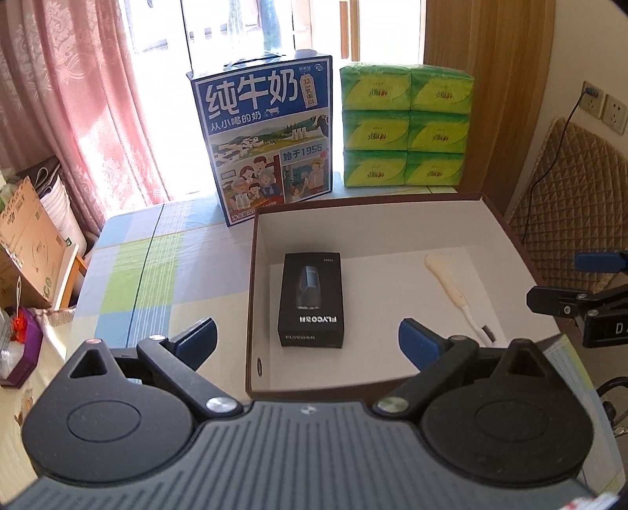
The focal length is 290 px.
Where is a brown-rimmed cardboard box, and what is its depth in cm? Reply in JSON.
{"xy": [382, 238], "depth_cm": 44.4}
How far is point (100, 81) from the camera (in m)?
0.922
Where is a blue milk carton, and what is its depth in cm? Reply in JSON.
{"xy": [265, 112], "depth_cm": 42.4}
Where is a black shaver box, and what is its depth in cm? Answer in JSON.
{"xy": [310, 305], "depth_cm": 36.4}
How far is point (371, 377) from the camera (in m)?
0.337
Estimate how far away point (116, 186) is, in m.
1.306
